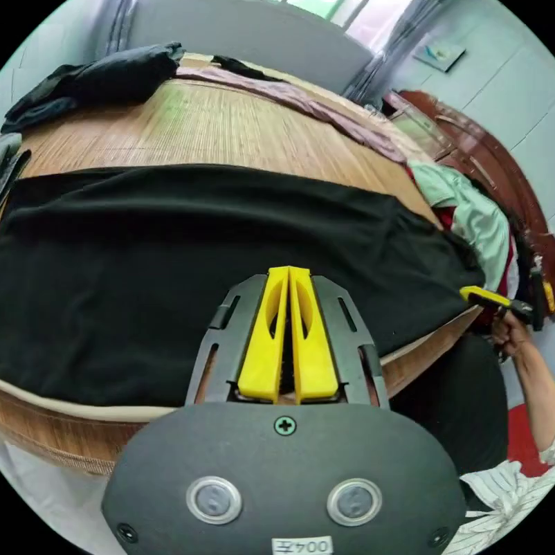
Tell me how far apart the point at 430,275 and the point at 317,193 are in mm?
293

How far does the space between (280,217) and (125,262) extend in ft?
0.625

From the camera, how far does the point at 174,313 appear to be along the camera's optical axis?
0.158 metres

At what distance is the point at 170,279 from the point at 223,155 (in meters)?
0.241

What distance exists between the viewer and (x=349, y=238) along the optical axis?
0.286 metres

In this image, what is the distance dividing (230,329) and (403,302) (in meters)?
0.283

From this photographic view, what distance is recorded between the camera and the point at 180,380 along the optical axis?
13.3 centimetres

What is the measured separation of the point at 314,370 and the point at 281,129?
1.790 feet

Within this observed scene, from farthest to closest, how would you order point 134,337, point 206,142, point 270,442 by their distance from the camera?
point 206,142
point 134,337
point 270,442

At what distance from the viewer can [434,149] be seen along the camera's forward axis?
1111mm

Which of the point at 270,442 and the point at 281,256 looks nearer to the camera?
the point at 270,442

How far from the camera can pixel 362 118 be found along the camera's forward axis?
1.065 m

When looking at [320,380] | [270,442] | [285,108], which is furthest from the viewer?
[285,108]

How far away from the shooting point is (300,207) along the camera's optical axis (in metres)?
0.273

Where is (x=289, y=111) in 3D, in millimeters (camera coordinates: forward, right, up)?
(514, 35, 555)

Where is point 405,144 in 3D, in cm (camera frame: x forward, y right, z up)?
(117.7, 106.0, 110.9)

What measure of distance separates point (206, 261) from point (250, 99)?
1.987 feet

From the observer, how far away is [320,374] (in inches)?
2.59

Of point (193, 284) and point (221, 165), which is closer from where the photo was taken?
point (193, 284)

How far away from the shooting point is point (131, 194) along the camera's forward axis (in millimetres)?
185

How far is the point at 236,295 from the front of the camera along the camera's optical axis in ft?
0.326

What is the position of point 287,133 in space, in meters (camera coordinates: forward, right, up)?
(0.414, 0.022, 0.362)
